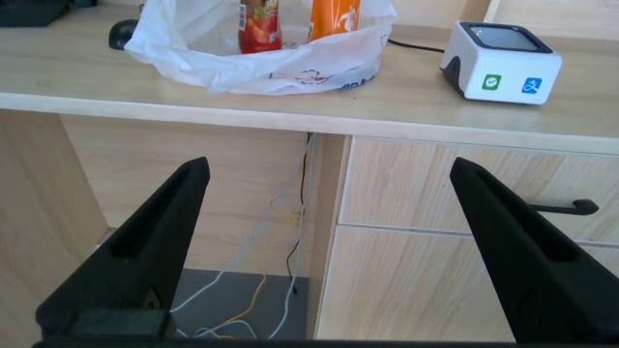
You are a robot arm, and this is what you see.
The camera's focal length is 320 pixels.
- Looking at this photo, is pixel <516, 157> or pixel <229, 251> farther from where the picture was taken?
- pixel <229, 251>
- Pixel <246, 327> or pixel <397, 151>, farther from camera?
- pixel <246, 327>
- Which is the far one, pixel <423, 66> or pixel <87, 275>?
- pixel <423, 66>
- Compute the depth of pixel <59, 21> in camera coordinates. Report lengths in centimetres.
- about 56.7 centimeters
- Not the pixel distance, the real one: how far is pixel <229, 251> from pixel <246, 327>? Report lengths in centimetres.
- about 27.1 centimeters
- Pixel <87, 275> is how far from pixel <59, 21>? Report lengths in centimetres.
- about 71.1 centimeters
